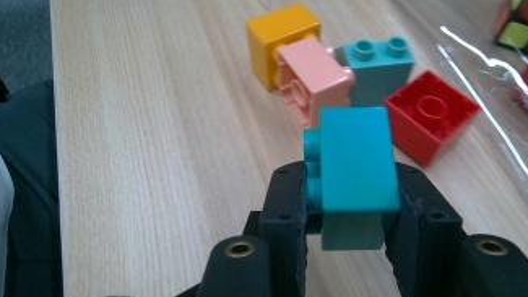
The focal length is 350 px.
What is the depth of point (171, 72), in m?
0.19
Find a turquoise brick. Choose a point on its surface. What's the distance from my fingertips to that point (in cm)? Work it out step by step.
Where the fingertips would meet: pixel (344, 192), depth ~ 11.2 cm
Turquoise brick: pixel (348, 146), depth ~ 9.6 cm
Forward = object depth - fingertip depth = 9.6 - 11.2 = -1.6 cm
Right of the fingertips ~ 0.0 cm
Down from the fingertips ~ -1.4 cm
Total distance = sqrt(forward**2 + right**2 + down**2) = sqrt((-1.6)**2 + 0.0**2 + (-1.4)**2) = 2.1 cm
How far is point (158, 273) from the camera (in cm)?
13.5
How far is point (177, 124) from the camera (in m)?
0.17
